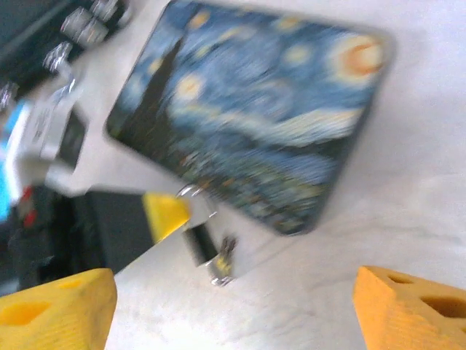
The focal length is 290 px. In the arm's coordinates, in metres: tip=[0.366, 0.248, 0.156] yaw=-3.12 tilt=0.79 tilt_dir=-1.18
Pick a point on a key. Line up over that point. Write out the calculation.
Key: pixel (220, 268)
Where the gripper would land: (297, 266)
Error right in the image ≈ -0.063 m
Error up in the image ≈ -0.003 m
Image right, in the arm's axes = (cos(yaw), sin(yaw)) = (cos(-3.12), sin(-3.12)) = (-1.000, -0.022)
Image up, in the arm's axes = (-sin(yaw), cos(yaw)) = (0.022, -1.000)
Move = error right · image right + error up · image up = -0.063 · (-1.000, -0.022) + (-0.003) · (0.022, -1.000) = (0.063, 0.004) m
Goal = tip + move = (0.366, 0.248) + (0.063, 0.004) = (0.429, 0.252) m
Distance to move = √(0.063² + 0.004²) = 0.063 m
Already lined up (within 0.02 m)? 0.063 ≥ 0.02, so no
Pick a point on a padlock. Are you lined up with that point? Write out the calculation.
Padlock: pixel (195, 244)
Where the gripper would land: (297, 266)
Error right in the image ≈ -0.075 m
Error up in the image ≈ 0.017 m
Image right, in the arm's axes = (cos(yaw), sin(yaw)) = (cos(-3.12), sin(-3.12)) = (-1.000, -0.022)
Image up, in the arm's axes = (-sin(yaw), cos(yaw)) = (0.022, -1.000)
Move = error right · image right + error up · image up = -0.075 · (-1.000, -0.022) + 0.017 · (0.022, -1.000) = (0.075, -0.015) m
Goal = tip + move = (0.366, 0.248) + (0.075, -0.015) = (0.441, 0.233) m
Distance to move = √(0.075² + (-0.015)²) = 0.076 m
Lined up (within 0.02 m)? 0.076 ≥ 0.02, so no
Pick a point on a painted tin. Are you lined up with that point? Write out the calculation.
Painted tin: pixel (247, 117)
Where the gripper would land: (297, 266)
Error right in the image ≈ -0.013 m
Error up in the image ≈ 0.092 m
Image right, in the arm's axes = (cos(yaw), sin(yaw)) = (cos(-3.12), sin(-3.12)) = (-1.000, -0.022)
Image up, in the arm's axes = (-sin(yaw), cos(yaw)) = (0.022, -1.000)
Move = error right · image right + error up · image up = -0.013 · (-1.000, -0.022) + 0.092 · (0.022, -1.000) = (0.015, -0.092) m
Goal = tip + move = (0.366, 0.248) + (0.015, -0.092) = (0.381, 0.156) m
Distance to move = √(0.015² + (-0.092)²) = 0.093 m
Lined up (within 0.02 m)? 0.093 ≥ 0.02, so no
